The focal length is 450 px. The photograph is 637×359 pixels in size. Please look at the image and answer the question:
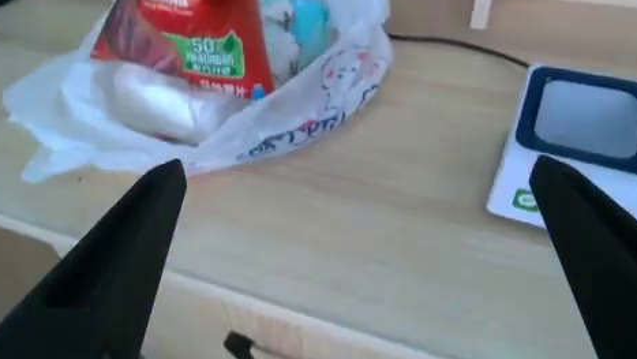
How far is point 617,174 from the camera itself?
0.916ft

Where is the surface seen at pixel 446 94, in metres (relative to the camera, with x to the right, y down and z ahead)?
(0.127, -0.082, 0.436)

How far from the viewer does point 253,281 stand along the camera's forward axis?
11.89 inches

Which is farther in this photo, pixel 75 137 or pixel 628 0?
pixel 628 0

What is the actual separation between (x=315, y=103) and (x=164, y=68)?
0.123 m

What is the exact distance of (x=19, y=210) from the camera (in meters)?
0.354

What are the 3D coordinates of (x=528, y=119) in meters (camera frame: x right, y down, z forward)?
(0.149, -0.042, 0.312)

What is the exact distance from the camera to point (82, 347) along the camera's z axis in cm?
6.9

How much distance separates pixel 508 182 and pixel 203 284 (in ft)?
0.727

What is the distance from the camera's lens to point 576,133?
30.4 cm

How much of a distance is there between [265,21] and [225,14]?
0.111 meters

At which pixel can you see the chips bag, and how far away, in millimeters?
(188, 7), 306 millimeters

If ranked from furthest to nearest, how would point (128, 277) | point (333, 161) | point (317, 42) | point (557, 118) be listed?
point (317, 42), point (333, 161), point (557, 118), point (128, 277)

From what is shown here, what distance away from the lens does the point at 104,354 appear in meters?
0.076

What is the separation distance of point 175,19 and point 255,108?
82mm

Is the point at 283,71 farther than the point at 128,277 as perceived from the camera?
Yes

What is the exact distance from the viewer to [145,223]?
0.319 feet

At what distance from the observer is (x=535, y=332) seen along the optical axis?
0.268 meters
